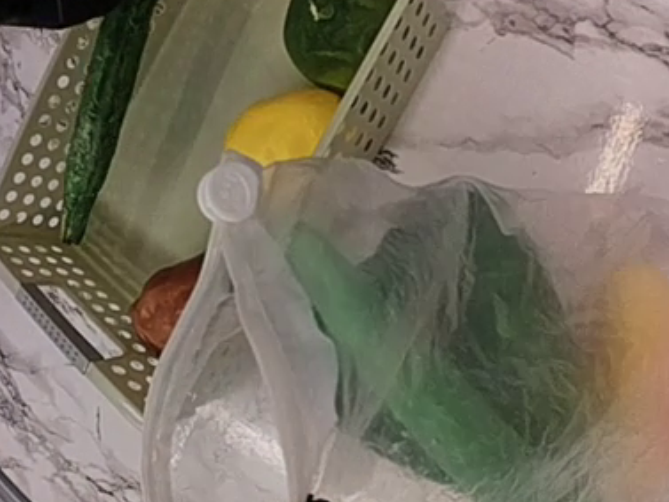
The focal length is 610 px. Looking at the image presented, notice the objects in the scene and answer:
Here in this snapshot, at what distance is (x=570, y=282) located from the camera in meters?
0.29

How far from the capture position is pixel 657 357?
0.909ft

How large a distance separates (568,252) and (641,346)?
0.06 m

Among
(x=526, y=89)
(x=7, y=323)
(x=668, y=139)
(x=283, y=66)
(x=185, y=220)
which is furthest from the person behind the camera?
(x=7, y=323)

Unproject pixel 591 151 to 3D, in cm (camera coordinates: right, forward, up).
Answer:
(13.9, 30.8, 5.2)

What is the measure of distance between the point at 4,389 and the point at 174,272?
0.26 metres

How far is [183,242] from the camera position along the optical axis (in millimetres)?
403

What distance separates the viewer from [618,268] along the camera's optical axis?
289 mm

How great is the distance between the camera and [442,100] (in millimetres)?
342

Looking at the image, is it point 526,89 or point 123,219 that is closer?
point 526,89

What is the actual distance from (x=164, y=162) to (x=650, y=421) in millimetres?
346

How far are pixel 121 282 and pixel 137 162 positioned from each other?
0.09m

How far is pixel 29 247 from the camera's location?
39.5cm

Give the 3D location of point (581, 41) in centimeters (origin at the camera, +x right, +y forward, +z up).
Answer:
(14.0, 31.1, 11.5)

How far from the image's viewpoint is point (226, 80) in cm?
39.7

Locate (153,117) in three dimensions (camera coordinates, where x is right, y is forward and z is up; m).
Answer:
(-0.130, 0.421, 0.096)

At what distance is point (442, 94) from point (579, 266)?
125 millimetres

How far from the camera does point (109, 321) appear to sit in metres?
0.37

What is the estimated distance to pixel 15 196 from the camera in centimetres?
38.5

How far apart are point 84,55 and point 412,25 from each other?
221 millimetres

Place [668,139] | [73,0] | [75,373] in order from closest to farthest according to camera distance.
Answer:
[73,0] → [668,139] → [75,373]

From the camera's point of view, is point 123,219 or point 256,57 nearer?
point 256,57

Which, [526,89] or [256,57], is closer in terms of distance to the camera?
[526,89]
